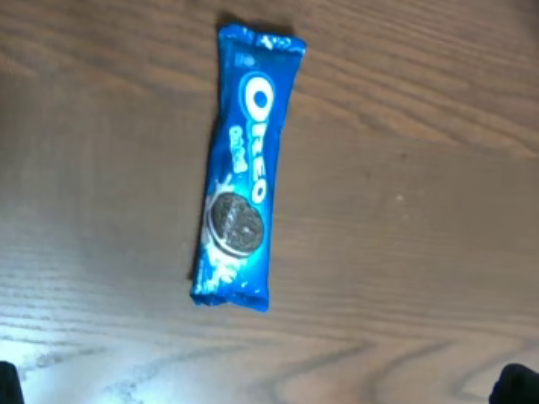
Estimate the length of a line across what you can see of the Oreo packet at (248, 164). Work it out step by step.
Physical size: about 19.3 cm
Edges: (234, 303), (263, 34)
Apparent size = sqrt((263 - 234)^2 + (303 - 34)^2) = 271 px
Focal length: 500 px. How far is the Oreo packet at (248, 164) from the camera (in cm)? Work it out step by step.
Depth = focal length * physical size / apparent size = 500 * 19.3 / 271 = 35.6 cm
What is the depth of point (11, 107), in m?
0.318
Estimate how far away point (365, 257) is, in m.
0.414
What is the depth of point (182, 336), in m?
0.370
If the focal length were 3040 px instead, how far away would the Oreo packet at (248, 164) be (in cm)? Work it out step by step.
Depth = focal length * physical size / apparent size = 3040 * 19.3 / 271 = 216.5 cm
